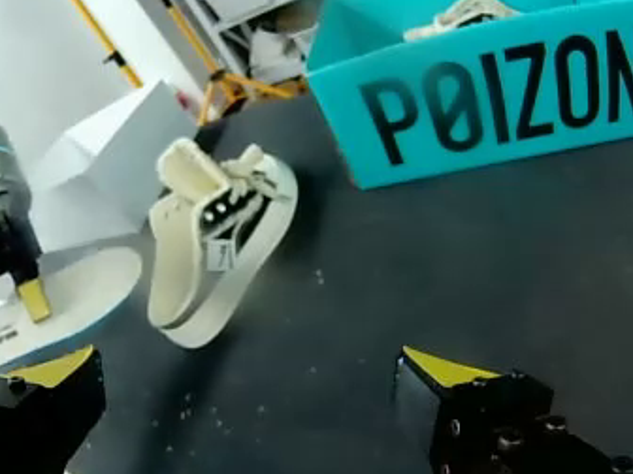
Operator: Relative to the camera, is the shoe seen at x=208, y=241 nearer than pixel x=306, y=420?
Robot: no
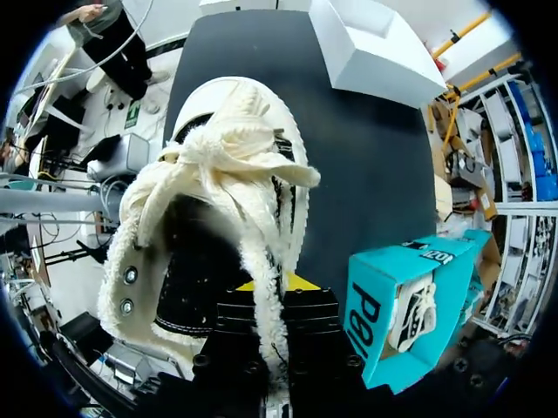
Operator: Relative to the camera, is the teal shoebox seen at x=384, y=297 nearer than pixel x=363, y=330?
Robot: yes
